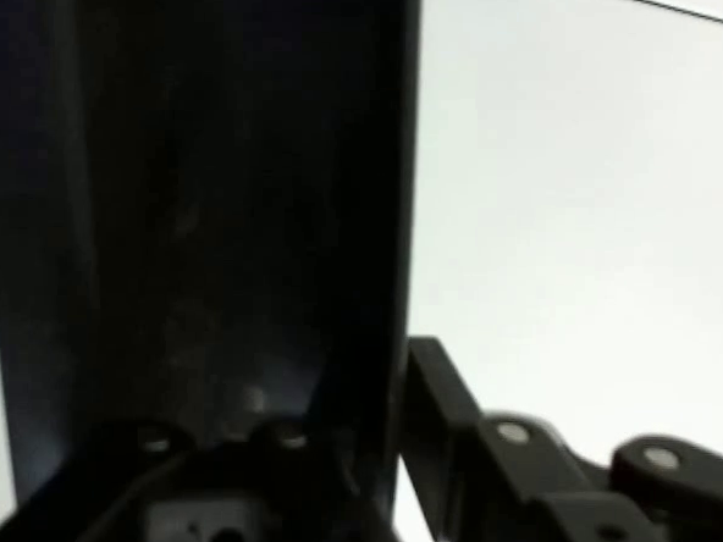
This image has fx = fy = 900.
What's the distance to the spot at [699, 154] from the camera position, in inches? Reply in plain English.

Seen from the camera, the spot at [699, 154] lies at a depth of 25.3 in.

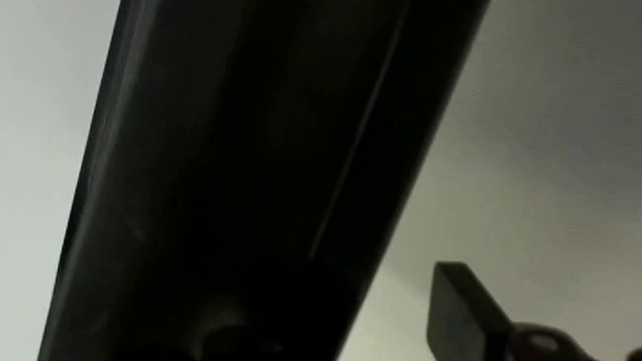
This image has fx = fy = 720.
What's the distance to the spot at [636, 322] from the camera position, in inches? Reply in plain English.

Seen from the camera, the spot at [636, 322] lies at a depth of 16.8 in.

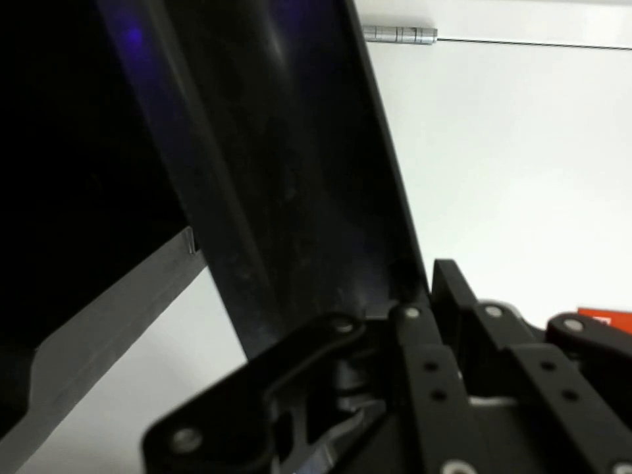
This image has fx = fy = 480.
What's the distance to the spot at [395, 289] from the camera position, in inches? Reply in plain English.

Seen from the camera, the spot at [395, 289] lies at a depth of 6.1 in.

